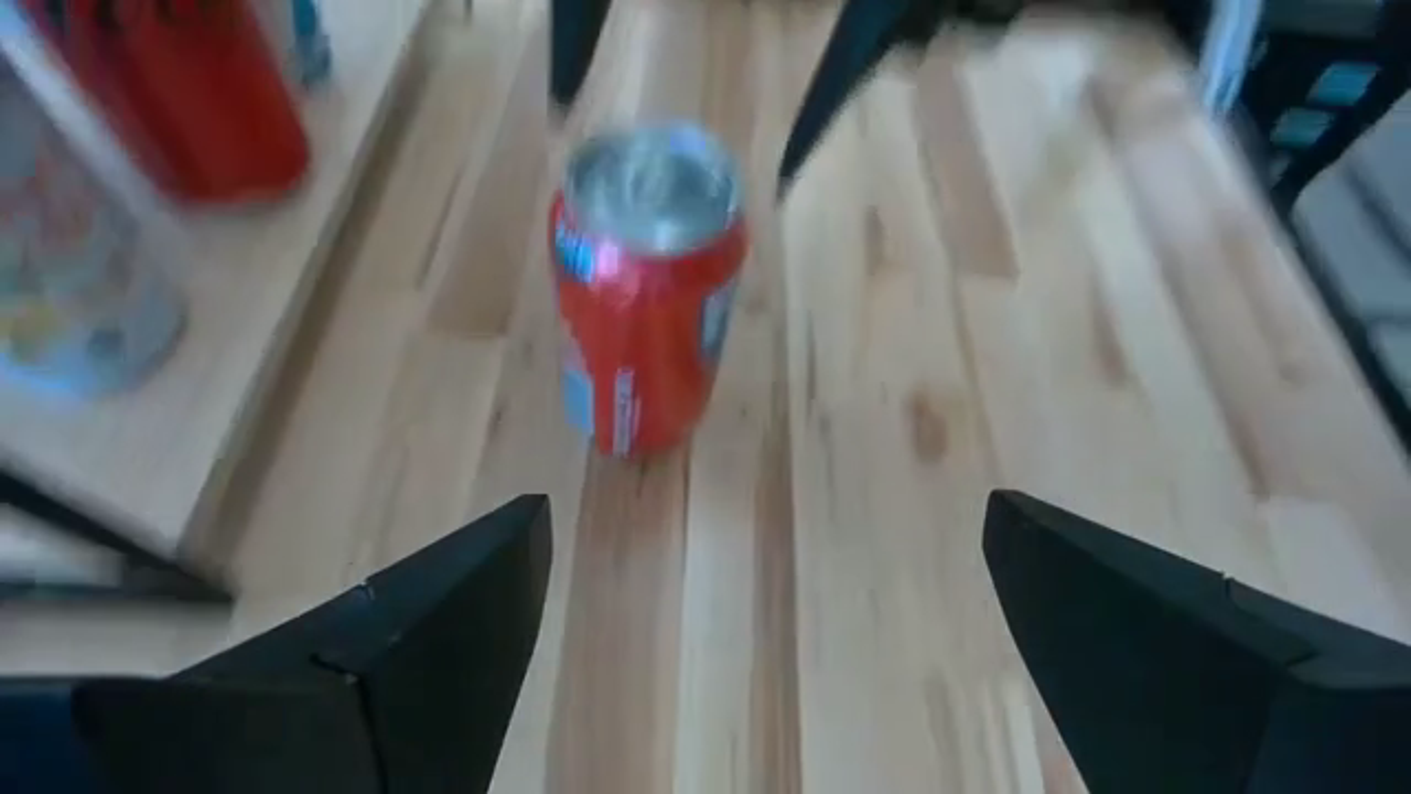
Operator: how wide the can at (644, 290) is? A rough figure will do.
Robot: About 6 centimetres
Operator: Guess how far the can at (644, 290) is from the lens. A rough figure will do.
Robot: About 21 centimetres
